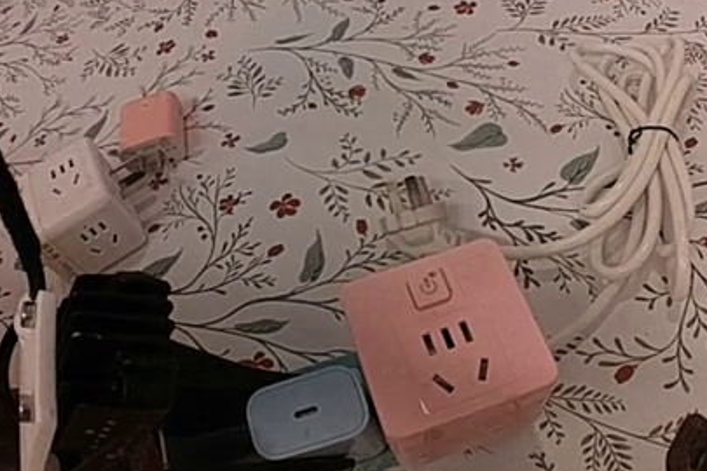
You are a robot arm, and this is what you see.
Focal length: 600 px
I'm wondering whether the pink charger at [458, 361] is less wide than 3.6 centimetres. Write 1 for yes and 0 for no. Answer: 0
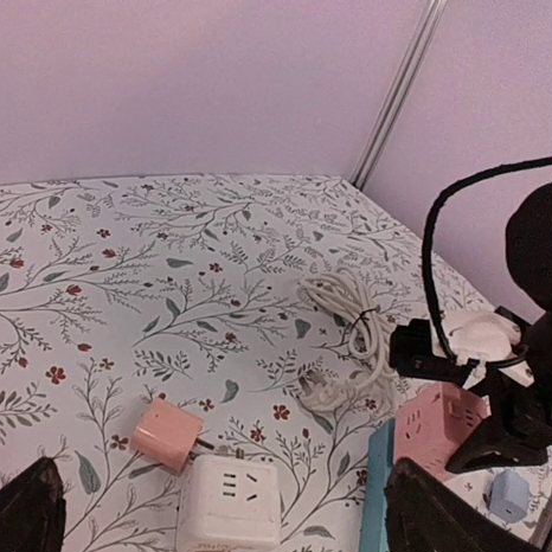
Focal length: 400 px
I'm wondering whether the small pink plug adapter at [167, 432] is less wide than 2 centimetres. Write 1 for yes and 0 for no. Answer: 0
